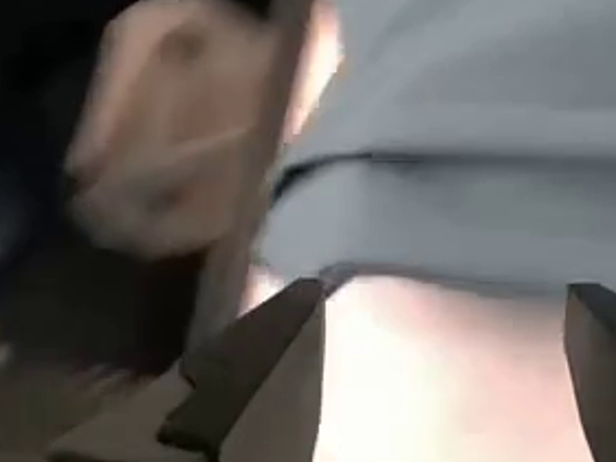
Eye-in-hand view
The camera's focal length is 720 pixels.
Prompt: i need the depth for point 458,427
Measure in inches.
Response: 8.3

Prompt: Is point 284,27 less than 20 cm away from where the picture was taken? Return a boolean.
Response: false

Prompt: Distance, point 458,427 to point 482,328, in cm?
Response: 3.0

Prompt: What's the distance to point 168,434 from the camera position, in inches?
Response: 2.5

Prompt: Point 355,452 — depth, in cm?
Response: 22.8

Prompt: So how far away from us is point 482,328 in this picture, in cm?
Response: 21.4

